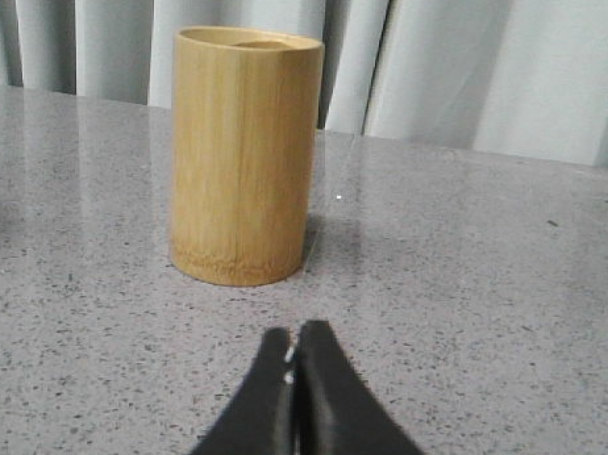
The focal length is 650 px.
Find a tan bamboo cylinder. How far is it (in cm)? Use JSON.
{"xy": [246, 83], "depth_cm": 31.1}
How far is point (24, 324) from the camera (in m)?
0.30
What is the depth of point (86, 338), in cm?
29.4
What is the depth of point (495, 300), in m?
0.37
